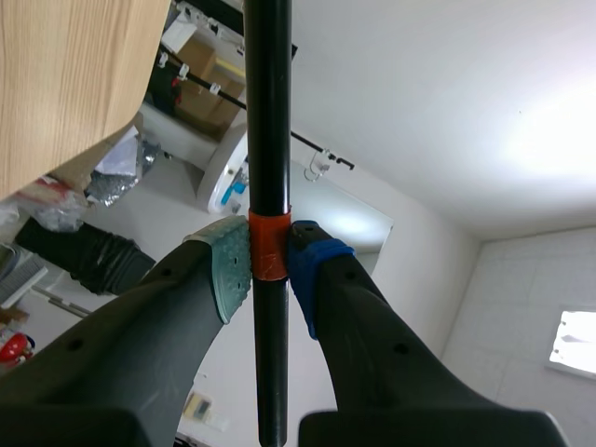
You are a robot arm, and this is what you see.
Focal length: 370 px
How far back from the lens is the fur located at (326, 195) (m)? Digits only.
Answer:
Not in frame
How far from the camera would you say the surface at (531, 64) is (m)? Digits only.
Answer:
1.33
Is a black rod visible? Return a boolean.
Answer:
True
